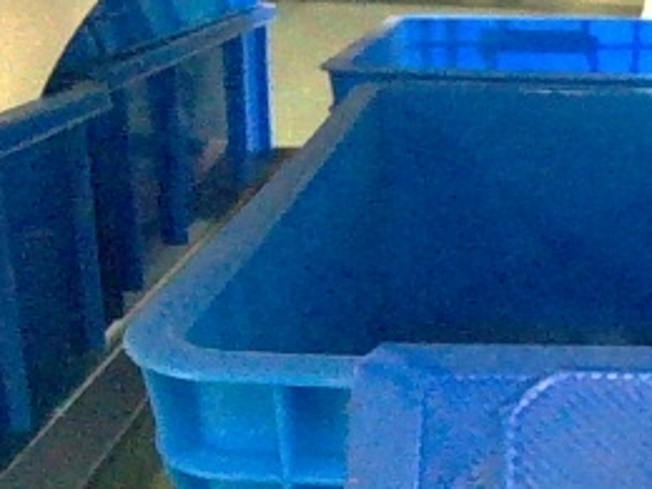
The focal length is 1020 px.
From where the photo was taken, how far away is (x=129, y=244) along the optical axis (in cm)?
71.3

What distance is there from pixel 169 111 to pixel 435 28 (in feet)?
1.209

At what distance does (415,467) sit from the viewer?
0.068 metres

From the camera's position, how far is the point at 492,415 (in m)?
0.068

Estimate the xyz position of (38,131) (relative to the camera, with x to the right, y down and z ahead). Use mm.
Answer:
(-142, -56, 556)

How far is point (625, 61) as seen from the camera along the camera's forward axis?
40.35 inches

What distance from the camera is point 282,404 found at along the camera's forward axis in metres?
0.234

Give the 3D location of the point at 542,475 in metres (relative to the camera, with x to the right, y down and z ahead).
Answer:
(0.014, 0.015, 0.063)

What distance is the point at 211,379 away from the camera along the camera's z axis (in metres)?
0.235

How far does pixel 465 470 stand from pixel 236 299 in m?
0.250

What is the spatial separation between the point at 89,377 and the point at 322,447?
0.405m

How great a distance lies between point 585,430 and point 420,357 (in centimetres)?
1.6

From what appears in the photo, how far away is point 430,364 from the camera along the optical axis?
73 mm

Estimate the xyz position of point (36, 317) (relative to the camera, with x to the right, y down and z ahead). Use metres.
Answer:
(-0.150, 0.040, 0.574)

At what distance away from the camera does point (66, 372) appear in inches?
24.13

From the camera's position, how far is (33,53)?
1.979 feet
